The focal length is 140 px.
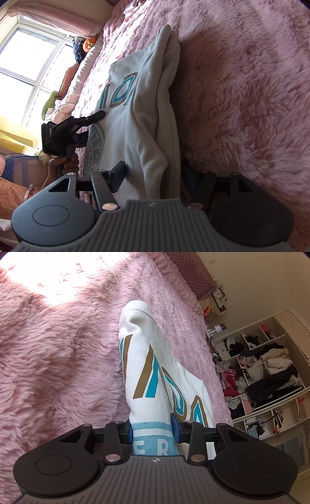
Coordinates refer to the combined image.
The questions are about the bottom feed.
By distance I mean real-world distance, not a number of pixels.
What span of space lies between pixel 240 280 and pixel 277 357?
1.414 meters

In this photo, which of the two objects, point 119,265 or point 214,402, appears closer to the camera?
point 119,265

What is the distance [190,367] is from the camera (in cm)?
44.8

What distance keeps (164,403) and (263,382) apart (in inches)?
93.11

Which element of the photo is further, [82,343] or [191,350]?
[191,350]

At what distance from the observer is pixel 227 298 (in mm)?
1928

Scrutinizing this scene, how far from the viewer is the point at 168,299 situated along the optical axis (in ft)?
2.149

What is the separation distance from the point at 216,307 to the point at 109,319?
7.308ft

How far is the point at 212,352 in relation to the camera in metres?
1.641

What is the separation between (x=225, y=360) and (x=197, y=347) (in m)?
2.187

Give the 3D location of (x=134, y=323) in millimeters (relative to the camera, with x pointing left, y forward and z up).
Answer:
(28, 183, 79)

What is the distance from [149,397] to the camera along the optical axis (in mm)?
126

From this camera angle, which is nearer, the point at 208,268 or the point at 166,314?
the point at 166,314

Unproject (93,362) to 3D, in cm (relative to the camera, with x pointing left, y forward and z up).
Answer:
(6.5, 14.3, 2.0)

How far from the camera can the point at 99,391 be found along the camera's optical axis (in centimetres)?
13.6

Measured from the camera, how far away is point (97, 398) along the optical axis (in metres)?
0.131

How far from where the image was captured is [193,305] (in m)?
1.397
